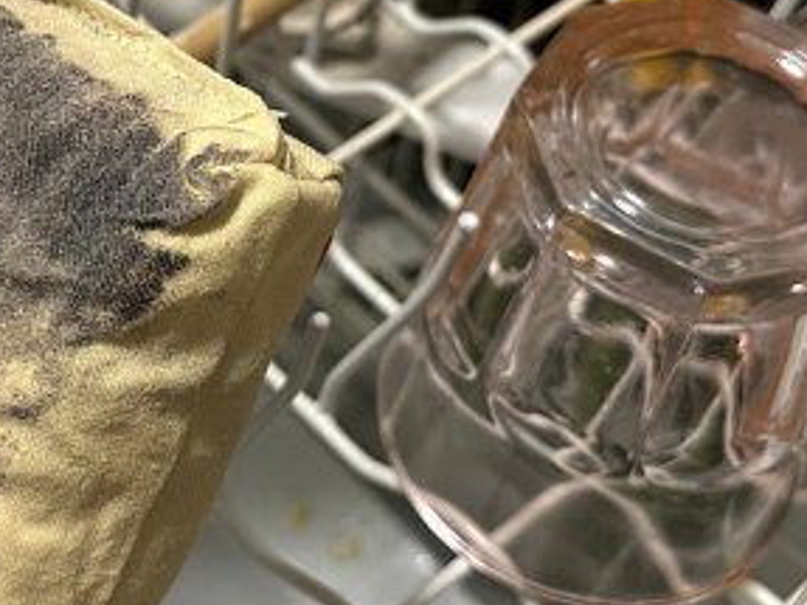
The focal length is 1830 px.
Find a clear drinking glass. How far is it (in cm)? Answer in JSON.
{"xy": [645, 308], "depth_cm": 29.1}
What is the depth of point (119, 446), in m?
0.24
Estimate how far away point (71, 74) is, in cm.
25.2
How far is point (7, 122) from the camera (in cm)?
25.1
